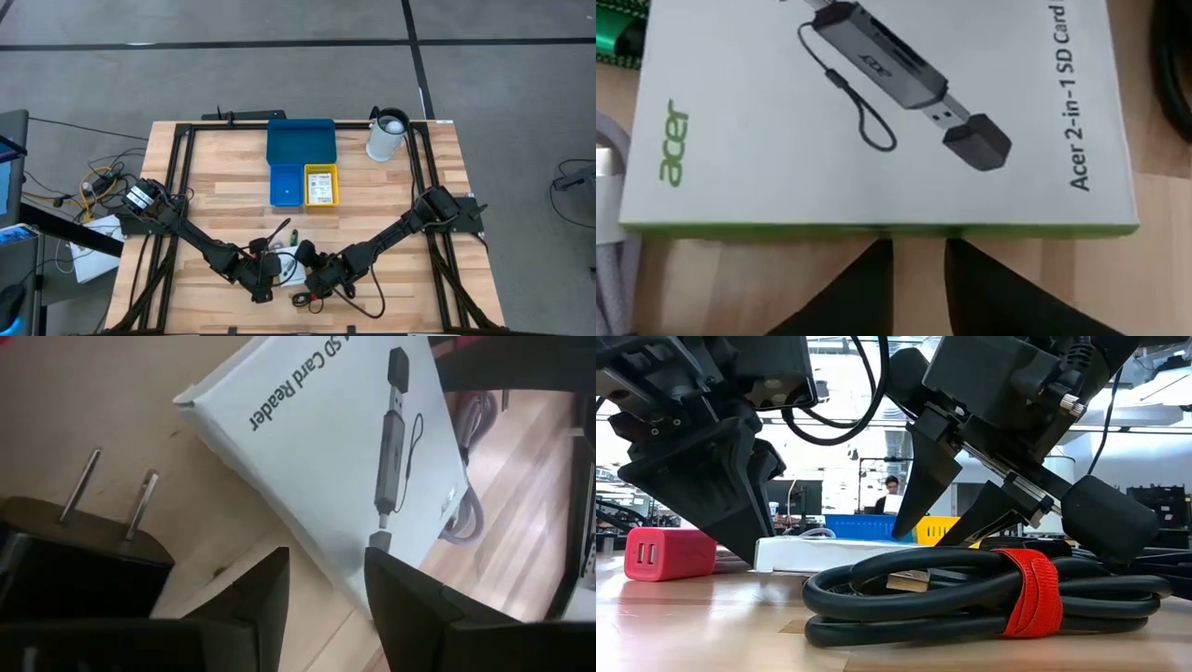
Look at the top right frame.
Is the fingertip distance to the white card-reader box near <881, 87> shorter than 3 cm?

no

